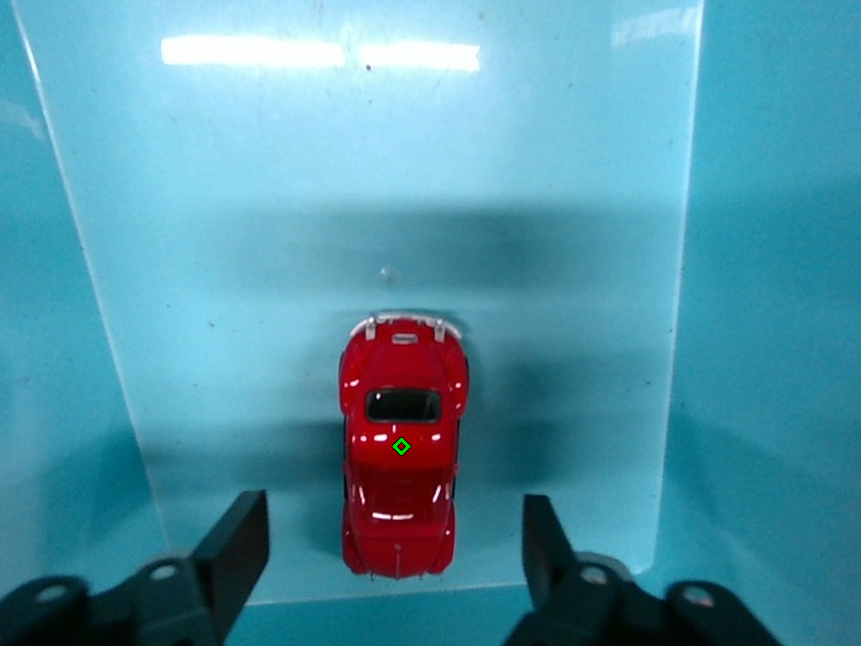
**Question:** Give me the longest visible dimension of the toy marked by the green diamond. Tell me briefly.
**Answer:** I'd guess 9.7 cm.

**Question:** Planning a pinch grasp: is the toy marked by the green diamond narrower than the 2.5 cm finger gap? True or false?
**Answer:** false

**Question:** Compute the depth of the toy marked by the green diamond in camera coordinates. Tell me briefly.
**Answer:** 16.9 cm.

